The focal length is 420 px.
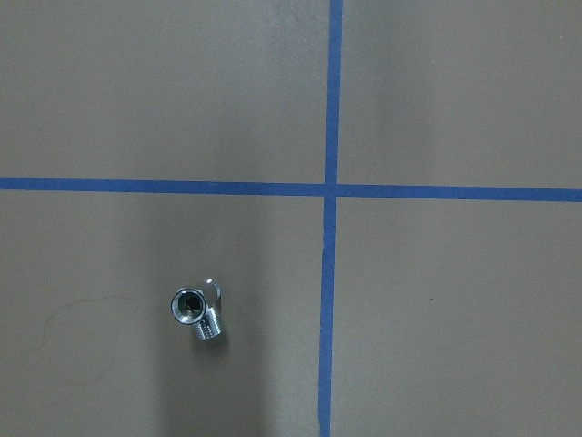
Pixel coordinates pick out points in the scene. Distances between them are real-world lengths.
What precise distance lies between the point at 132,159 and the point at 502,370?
34.0 centimetres

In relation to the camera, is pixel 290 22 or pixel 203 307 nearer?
pixel 203 307

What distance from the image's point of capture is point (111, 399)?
34.1 cm

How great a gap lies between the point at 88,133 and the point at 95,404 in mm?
221

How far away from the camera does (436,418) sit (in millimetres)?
333

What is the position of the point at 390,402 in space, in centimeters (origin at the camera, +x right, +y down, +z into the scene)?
(7.9, 14.8, 33.4)

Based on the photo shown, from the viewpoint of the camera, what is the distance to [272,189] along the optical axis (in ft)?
1.10

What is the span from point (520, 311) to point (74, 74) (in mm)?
404

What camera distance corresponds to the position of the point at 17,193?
1.121 feet

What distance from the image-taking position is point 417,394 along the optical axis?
0.33 meters

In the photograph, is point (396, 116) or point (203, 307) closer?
point (203, 307)

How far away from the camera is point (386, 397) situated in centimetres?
33.4

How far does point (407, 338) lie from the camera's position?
333mm

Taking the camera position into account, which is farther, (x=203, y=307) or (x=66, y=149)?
(x=66, y=149)

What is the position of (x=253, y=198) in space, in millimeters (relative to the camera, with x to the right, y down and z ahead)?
(-30, -14, 336)

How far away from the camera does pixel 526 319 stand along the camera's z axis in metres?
0.33

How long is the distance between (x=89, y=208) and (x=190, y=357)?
0.14m

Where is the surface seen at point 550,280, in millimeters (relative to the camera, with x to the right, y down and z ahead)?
(204, 50, 329)

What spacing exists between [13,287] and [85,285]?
2.40 inches

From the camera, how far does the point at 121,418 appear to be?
13.41 inches

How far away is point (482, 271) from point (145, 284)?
0.883 ft
